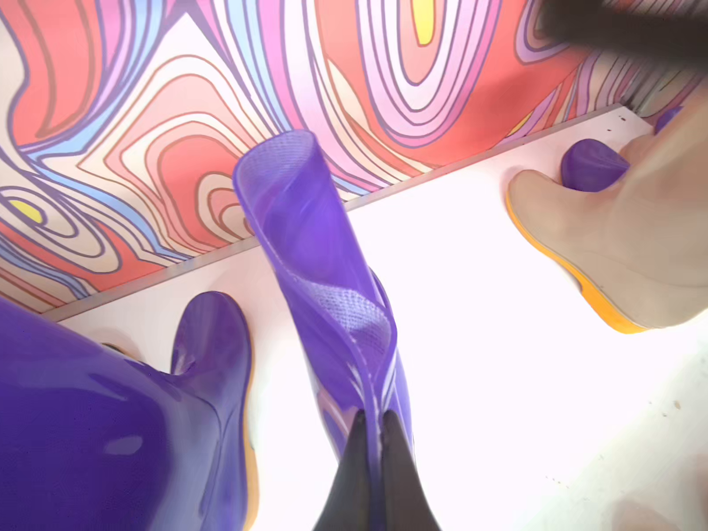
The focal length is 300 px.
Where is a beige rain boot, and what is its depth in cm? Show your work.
Location: (682, 240)
Opposite edges: (647, 141), (703, 309)
Apparent size = √((703 − 647)² + (309 − 141)²) = 177 px
Real size ≈ 15.5 cm
Distance from the camera = focal length × real size / apparent size = 300 × 15.5 / 177 = 26.3 cm
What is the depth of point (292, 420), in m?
0.325
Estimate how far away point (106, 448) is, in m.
0.149
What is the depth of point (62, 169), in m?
0.308
